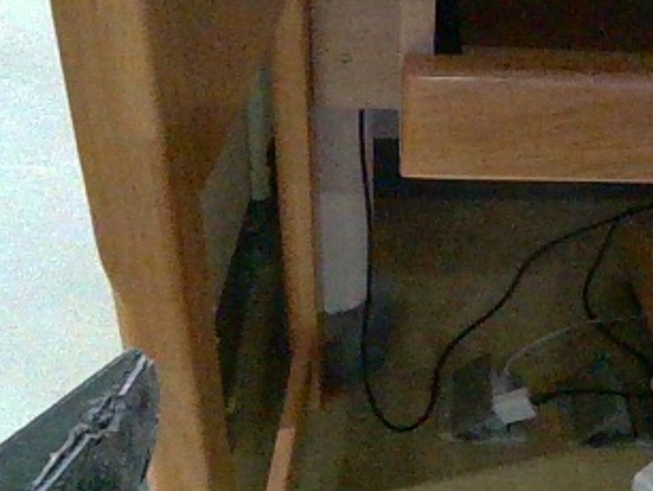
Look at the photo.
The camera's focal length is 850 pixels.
Let me know the depth of the spot at pixel (x=417, y=331). (Unit: centimetres) Number only.

122.5

What's the distance from my viewpoint to the spot at pixel (x=596, y=342) (centimetres)? Number only.

119.3

From the camera, how far is the spot at pixel (x=647, y=391) (centimetres)? Number only.

110.7

Tell me the distance between the spot at pixel (x=353, y=270) and the spot at pixel (x=331, y=289). (Unit: centimetres) Number only.

4.0

From this vantage point, how far off is the spot at pixel (x=48, y=432) (centimetres)? Number only.

8.6

